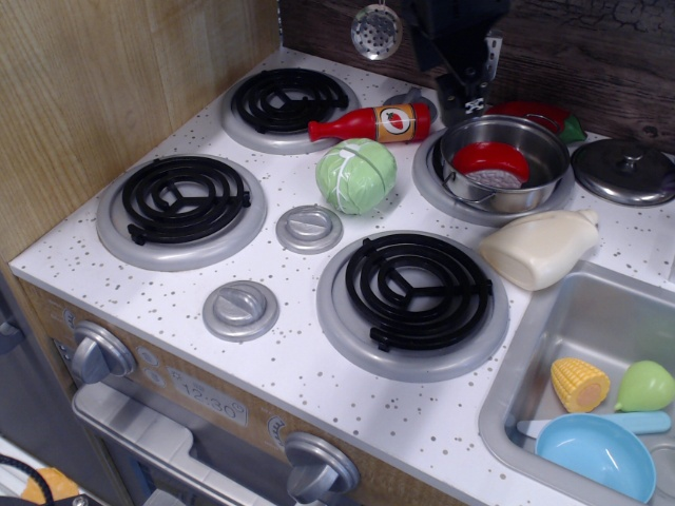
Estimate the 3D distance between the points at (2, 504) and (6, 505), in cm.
0.2
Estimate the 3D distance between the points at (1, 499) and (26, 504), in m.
0.012
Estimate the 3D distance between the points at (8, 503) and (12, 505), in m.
0.002
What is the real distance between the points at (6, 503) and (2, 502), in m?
0.002
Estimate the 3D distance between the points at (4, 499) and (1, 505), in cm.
0.3
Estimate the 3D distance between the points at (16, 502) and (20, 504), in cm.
0.2
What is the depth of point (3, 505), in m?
0.269
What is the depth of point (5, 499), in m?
0.271
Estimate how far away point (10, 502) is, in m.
0.270
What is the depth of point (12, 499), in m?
0.271
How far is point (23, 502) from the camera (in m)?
0.270
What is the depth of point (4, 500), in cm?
27.1
